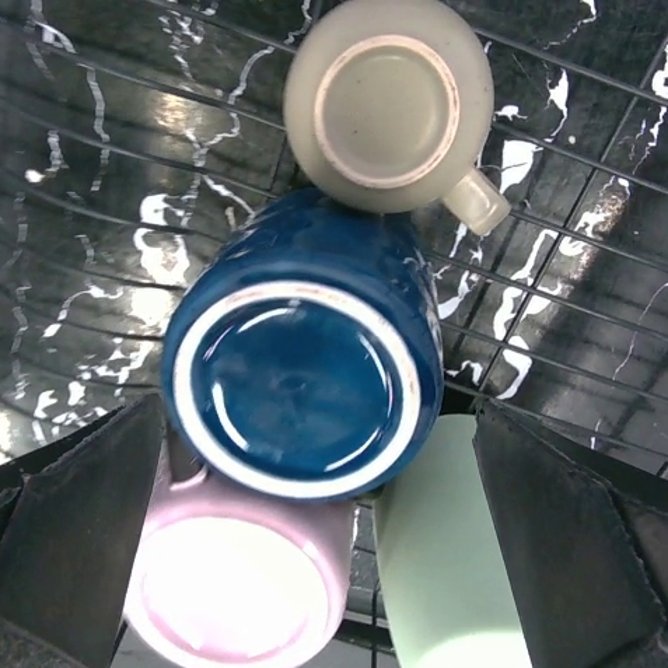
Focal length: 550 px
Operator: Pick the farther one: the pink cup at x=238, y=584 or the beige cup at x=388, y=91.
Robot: the pink cup
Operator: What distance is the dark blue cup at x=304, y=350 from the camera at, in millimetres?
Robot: 151 millimetres
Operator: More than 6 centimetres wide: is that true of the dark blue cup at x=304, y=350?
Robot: yes
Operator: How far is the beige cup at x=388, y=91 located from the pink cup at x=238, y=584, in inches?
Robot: 6.3 inches
